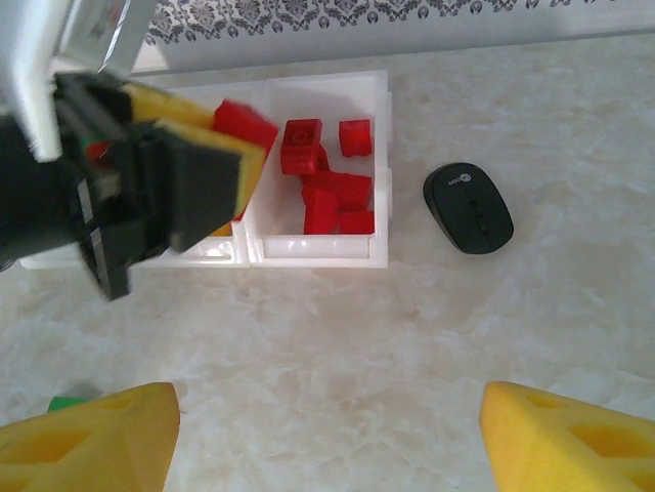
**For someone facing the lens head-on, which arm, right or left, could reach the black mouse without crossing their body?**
Left.

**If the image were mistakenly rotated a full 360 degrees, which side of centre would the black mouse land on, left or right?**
Right.

